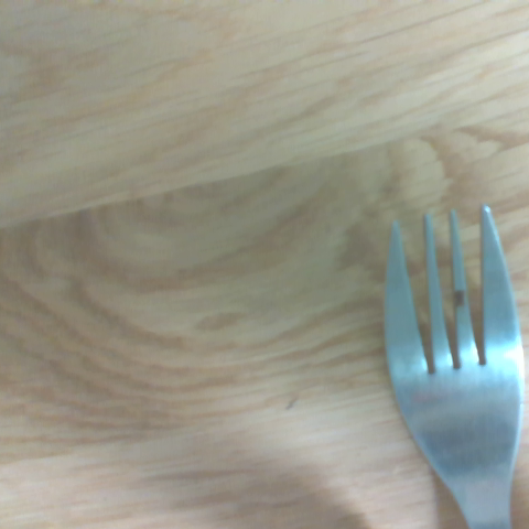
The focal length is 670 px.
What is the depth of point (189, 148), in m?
0.14
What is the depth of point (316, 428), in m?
0.14
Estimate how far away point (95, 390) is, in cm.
14.5
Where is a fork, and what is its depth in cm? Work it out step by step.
Position in the image: (462, 408)
Endpoints: (392, 382), (522, 363)
Apparent span = sqrt((522 - 392)^2 + (382 - 363)^2) = 131 px
Real span ≈ 2.8 cm
Depth = focal length * real span / apparent span = 670 * 2.8 / 131 = 14.3 cm
